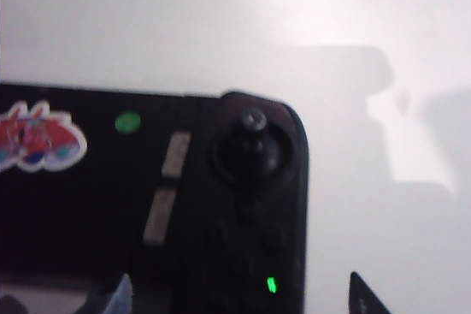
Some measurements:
### If you cut the photo in half but wanted to keep the green light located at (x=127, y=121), which half would you throw away, right or left?
Right

### To get rid of the green light with a single half-width crop, which side should I cut away, left or right?
Left

